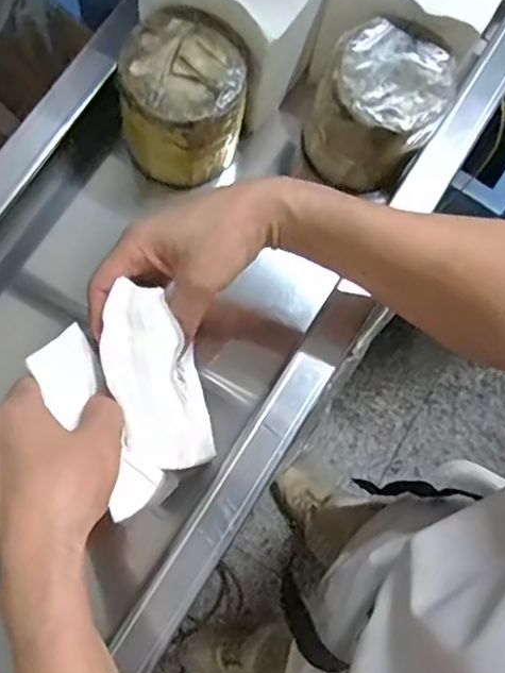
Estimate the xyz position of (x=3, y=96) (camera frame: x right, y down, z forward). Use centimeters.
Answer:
(-32.7, -31.4, 80.4)

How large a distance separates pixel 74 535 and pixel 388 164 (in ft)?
1.20

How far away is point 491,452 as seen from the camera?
4.862 feet

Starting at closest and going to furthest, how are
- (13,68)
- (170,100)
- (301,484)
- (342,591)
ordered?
(170,100) → (342,591) → (13,68) → (301,484)

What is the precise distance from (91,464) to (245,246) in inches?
6.40

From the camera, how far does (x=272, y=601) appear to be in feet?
4.46

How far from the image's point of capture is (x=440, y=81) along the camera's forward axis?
0.48 meters

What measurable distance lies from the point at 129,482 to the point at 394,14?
387 millimetres

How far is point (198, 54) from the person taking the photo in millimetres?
460

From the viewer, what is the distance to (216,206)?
0.39 m

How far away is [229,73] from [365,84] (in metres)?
0.10

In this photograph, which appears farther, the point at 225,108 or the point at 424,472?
the point at 424,472

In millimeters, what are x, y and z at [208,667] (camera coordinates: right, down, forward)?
(-90, 669, 1250)

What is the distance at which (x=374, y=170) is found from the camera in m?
0.51

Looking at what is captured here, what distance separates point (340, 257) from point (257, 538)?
1088mm

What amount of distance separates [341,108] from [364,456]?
107.7 cm

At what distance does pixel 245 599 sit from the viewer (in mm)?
1348

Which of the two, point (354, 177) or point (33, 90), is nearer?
point (354, 177)

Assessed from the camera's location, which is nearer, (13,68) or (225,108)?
(225,108)

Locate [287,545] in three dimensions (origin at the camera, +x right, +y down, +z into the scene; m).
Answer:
(0.072, 0.455, 1.365)

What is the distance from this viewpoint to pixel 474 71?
2.097ft

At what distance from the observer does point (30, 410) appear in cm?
33.1

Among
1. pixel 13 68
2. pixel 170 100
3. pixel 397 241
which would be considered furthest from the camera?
pixel 13 68
